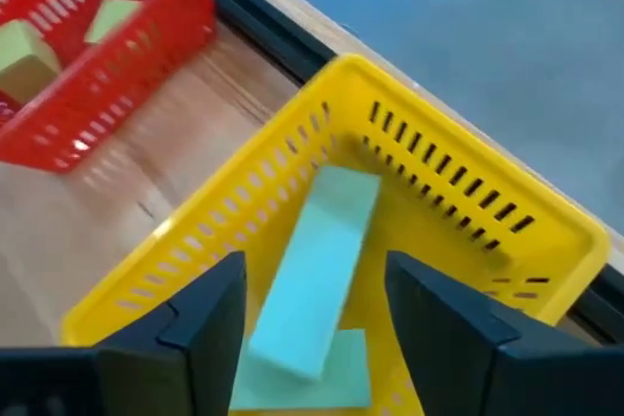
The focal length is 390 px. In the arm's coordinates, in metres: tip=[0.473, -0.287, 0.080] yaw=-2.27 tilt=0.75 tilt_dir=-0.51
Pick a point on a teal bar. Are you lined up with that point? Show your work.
Teal bar: at (315, 272)
Going straight down, the gripper lands at: (332, 293)
Offset right in the image: about -0.006 m
Offset up in the image: about 0.009 m
Image right, in the arm's axes = (cos(yaw), sin(yaw)) = (cos(-2.27), sin(-2.27)) = (-0.644, -0.765)
Image up, in the arm's axes = (-sin(yaw), cos(yaw)) = (0.765, -0.644)
Move = offset right * image right + offset up * image up = -0.006 * (-0.644, -0.765) + 0.009 * (0.765, -0.644) = (0.011, -0.001) m
Target = tip + move = (0.473, -0.287) + (0.011, -0.001) = (0.484, -0.288) m
Length of the move = sqrt(0.011^2 + (-0.001)^2) = 0.011 m
Lined up (within 0.02 m)? 0.011 < 0.02, so yes
